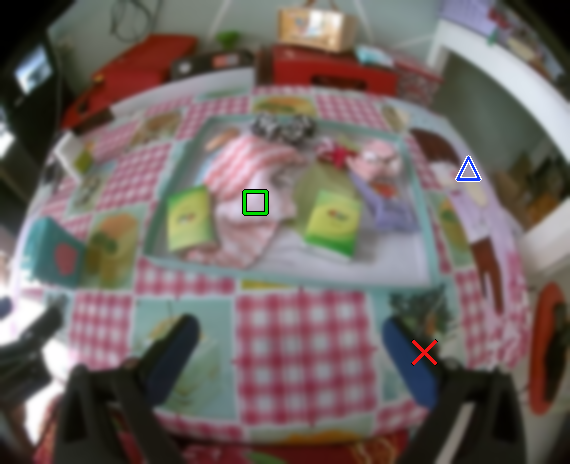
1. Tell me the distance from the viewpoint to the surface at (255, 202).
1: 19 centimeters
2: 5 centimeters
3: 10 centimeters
1
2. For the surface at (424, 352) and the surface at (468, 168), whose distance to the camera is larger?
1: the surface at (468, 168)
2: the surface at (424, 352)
1
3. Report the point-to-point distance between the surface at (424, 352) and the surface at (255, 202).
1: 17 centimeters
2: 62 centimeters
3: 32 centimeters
1
